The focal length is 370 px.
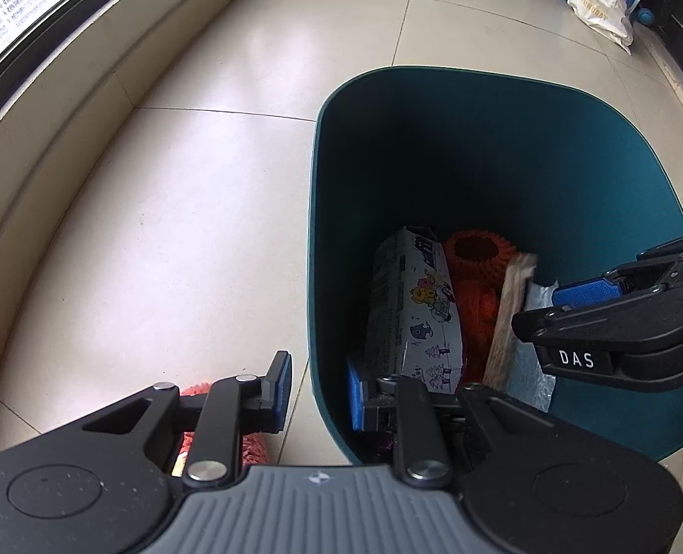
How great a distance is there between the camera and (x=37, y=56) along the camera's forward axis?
33.3 centimetres

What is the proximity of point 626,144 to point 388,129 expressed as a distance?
0.167 m

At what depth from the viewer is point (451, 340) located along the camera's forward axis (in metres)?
0.277

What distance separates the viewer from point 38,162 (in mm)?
387

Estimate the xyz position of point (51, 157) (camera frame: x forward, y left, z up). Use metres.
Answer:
(0.408, 0.429, 0.177)

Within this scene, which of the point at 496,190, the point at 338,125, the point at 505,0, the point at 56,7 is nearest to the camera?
the point at 338,125

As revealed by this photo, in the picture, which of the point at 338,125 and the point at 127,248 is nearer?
the point at 338,125

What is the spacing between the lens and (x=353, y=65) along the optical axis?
59.0 cm

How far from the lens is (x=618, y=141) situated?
0.188 meters

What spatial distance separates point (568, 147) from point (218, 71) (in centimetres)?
61.2

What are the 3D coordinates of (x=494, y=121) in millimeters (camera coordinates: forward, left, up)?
(207, -98, 97)

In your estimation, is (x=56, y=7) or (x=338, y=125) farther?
(x=56, y=7)

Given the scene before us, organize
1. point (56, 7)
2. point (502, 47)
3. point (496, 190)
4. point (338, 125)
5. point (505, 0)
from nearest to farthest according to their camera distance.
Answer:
point (338, 125), point (496, 190), point (56, 7), point (502, 47), point (505, 0)

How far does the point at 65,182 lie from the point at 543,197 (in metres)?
0.624

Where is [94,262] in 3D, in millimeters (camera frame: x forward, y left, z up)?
(429, 337, 17)

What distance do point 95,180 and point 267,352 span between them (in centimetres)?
40.5

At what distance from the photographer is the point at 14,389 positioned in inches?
13.78

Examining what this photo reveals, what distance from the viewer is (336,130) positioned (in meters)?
0.186

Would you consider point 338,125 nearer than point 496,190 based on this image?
Yes

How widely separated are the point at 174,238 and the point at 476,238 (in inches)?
14.16

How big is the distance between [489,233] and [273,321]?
0.791ft

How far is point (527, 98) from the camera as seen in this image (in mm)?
186

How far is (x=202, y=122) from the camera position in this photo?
530 mm
